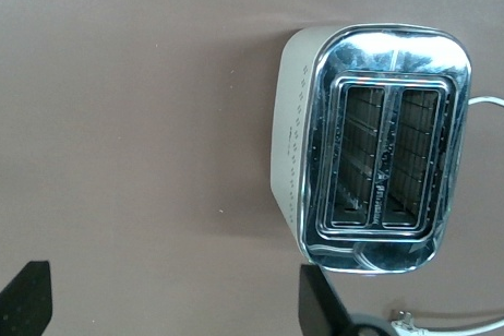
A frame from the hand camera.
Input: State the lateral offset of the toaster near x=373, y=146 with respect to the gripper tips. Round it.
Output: right 18 cm
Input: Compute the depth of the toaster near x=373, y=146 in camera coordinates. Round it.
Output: approx. 41 cm
